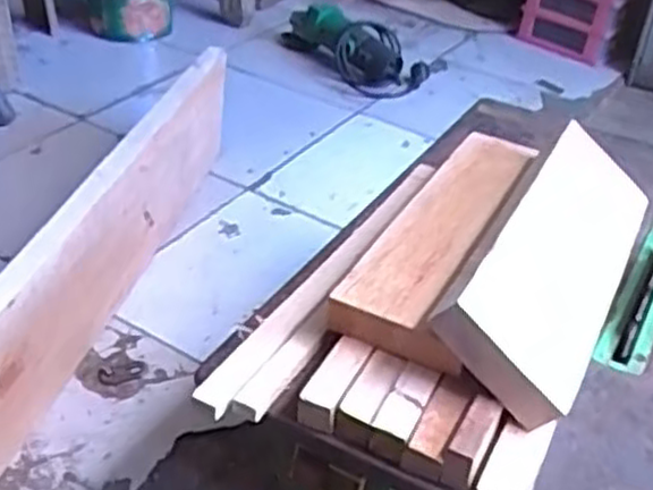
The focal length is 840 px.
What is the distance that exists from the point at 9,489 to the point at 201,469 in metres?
0.161

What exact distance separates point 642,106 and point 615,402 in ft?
3.599

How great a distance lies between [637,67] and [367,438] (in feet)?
4.182

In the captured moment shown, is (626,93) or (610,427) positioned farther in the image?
(626,93)

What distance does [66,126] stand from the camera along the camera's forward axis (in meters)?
1.198

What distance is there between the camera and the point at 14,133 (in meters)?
1.155

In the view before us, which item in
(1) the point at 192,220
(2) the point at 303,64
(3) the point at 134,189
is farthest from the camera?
(2) the point at 303,64

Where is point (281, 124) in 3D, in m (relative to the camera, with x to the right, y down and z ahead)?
(-0.071, -0.191, 1.327)

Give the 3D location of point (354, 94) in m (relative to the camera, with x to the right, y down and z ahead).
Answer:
(0.045, -0.246, 1.375)

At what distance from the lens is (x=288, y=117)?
4.410ft

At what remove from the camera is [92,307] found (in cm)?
81.5

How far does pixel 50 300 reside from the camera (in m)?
0.714

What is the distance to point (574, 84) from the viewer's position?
59.21 inches

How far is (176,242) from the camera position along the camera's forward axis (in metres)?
0.990

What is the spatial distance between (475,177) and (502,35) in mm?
1112

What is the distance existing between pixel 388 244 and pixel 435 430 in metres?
0.142

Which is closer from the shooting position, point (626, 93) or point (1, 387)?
point (1, 387)

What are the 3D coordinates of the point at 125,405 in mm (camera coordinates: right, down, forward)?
(-189, 151, 782)

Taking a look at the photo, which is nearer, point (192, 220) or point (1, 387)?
point (1, 387)

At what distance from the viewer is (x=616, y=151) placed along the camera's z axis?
2.574ft

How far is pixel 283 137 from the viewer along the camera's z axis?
1.286m

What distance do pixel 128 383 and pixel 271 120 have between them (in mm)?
636

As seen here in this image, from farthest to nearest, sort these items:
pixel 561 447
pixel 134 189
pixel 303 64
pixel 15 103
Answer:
1. pixel 303 64
2. pixel 15 103
3. pixel 134 189
4. pixel 561 447
